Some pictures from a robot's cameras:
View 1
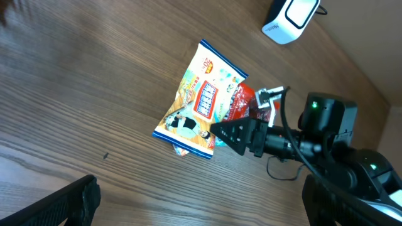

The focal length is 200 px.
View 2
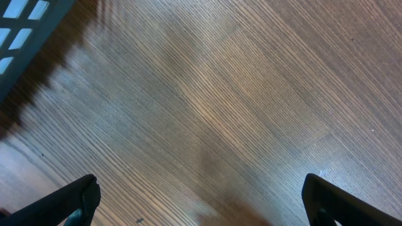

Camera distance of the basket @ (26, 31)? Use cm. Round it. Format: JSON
{"value_cm": 19}
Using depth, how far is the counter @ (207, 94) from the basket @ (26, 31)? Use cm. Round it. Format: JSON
{"value_cm": 19}
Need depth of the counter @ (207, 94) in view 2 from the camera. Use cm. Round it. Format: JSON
{"value_cm": 24}
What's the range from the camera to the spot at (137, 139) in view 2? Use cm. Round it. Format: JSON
{"value_cm": 27}
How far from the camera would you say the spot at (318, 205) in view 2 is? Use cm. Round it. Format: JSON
{"value_cm": 8}
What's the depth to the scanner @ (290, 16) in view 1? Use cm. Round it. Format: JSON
{"value_cm": 47}
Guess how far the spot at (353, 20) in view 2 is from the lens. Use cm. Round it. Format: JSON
{"value_cm": 20}
